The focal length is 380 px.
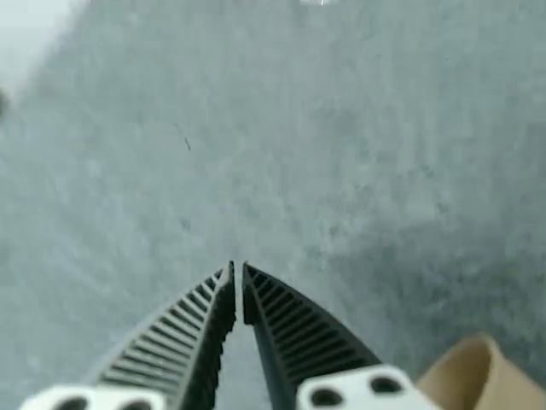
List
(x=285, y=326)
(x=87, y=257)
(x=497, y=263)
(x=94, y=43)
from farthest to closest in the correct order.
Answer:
(x=94, y=43) → (x=87, y=257) → (x=497, y=263) → (x=285, y=326)

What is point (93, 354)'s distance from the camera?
24.5 centimetres

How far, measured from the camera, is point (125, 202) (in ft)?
0.937

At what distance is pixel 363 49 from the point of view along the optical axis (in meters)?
0.294

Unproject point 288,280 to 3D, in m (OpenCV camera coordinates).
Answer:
(0.010, 0.044, 0.229)

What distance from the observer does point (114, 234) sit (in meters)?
0.277

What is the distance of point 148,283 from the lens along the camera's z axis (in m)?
0.254

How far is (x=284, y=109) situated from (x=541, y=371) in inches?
8.62

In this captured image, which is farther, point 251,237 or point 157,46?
point 157,46

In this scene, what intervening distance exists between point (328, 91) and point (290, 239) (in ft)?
0.389

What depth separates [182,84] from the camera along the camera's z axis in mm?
322

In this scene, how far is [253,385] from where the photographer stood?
0.208 meters

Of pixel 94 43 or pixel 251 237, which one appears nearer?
pixel 251 237

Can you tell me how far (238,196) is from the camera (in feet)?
0.864

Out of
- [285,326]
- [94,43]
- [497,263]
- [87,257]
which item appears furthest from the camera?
[94,43]

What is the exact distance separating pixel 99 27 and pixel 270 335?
1.283 ft

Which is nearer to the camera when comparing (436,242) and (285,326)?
(285,326)

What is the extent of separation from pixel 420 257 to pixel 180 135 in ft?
0.637

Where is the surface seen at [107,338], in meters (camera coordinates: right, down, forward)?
(-0.105, 0.083, 0.246)

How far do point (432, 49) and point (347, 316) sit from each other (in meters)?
0.201

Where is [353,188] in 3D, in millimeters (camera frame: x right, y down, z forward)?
(52, -12, 246)

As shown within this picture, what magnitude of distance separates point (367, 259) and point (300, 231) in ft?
0.144

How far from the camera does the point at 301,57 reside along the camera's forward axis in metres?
0.306
